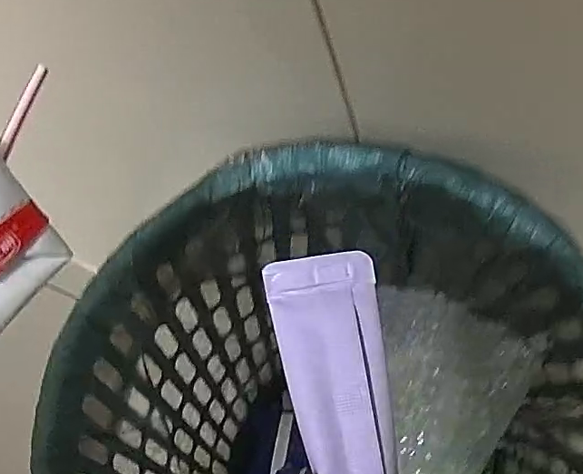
### Is the wastebasket near (169, 350) more in the foreground than the long lilac sachet near (338, 394)?
no

### Compute the depth of pixel (14, 376) in camera coordinates. In inches, please. A rough figure will do.
~24 in

### Which has the lower depth value, pixel (363, 27) or pixel (548, 194)?
pixel (363, 27)

### So how far away from us is pixel (575, 110) in this picture, in inches? A rough figure will do.
~8 in

